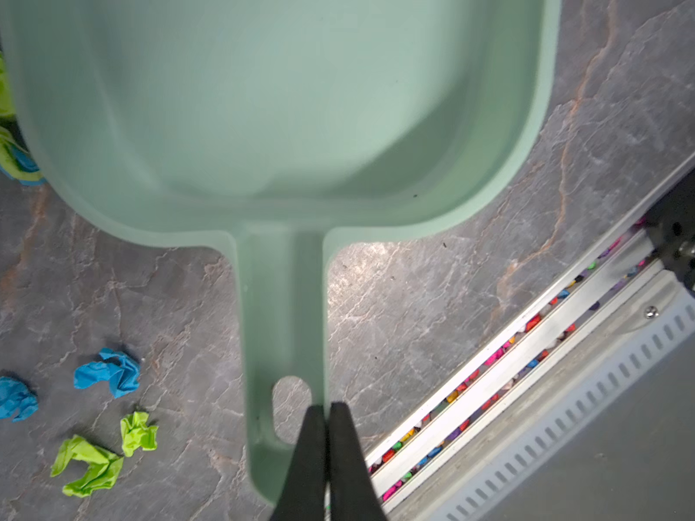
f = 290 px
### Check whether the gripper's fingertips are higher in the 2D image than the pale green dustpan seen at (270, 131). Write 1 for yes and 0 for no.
0

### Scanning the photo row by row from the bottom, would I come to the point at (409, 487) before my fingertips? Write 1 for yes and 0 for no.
1

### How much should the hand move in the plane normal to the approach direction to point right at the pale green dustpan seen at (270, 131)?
left 1.6 centimetres; up 7.8 centimetres

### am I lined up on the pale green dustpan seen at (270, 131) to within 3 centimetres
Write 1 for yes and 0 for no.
0

